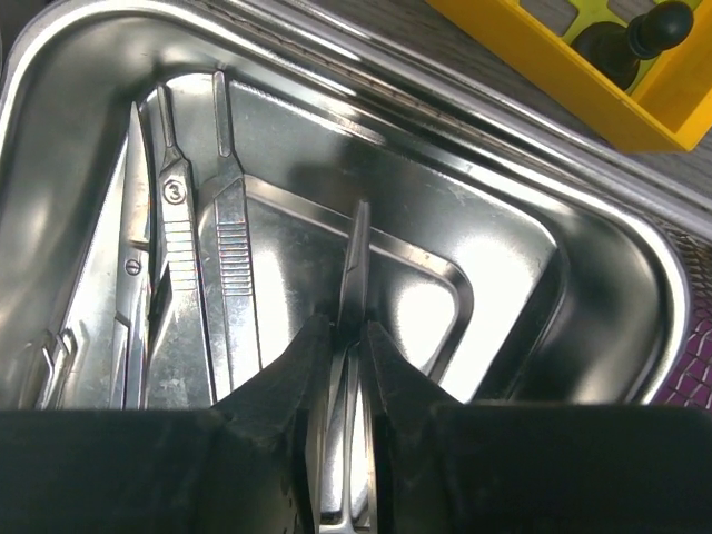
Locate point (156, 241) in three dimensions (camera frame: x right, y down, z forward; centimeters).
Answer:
(-6.0, -0.7, 14.3)

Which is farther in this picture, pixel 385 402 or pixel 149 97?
pixel 149 97

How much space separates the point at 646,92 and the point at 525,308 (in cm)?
7.4

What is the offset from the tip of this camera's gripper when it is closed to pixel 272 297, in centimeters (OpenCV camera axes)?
(-2.2, -1.0, 0.1)

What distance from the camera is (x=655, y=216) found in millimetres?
90

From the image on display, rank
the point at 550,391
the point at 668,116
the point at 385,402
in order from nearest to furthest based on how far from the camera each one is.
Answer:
the point at 385,402 → the point at 668,116 → the point at 550,391

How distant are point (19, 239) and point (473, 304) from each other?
126 mm

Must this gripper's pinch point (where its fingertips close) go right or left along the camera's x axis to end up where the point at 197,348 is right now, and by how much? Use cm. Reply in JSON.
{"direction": "left", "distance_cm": 4.6}

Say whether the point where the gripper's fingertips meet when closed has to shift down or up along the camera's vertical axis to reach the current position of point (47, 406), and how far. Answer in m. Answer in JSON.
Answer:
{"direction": "down", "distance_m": 0.024}

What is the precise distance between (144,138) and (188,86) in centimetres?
1.9

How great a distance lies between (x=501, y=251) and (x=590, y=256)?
0.99 inches

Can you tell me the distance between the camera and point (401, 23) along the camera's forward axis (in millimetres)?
143

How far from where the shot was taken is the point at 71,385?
15.5 centimetres

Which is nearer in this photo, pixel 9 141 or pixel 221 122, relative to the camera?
pixel 9 141

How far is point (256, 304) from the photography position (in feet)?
0.49

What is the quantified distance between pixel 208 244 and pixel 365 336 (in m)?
0.06

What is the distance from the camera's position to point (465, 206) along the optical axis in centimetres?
14.5

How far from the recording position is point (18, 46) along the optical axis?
9.2cm

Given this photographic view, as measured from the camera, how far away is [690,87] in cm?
12.4

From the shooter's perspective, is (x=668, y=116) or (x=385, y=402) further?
(x=668, y=116)

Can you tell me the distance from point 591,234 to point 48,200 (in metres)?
0.14

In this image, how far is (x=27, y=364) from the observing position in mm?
140

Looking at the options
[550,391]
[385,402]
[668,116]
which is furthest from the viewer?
[550,391]

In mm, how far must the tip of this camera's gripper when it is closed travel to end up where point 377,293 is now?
16

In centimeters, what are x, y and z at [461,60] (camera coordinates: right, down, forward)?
(3.2, -6.2, 14.6)

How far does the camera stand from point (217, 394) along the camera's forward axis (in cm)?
15.4

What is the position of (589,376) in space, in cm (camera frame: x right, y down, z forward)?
(6.6, 3.1, 13.4)
